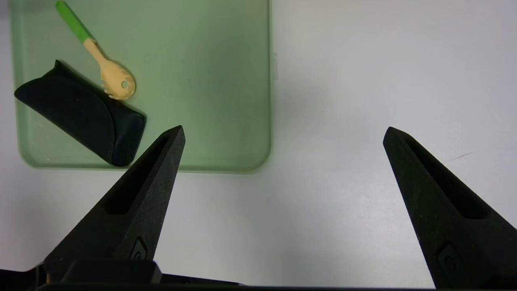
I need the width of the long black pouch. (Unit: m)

0.069 m

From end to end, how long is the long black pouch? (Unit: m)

0.157 m

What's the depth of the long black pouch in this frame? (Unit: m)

0.322 m

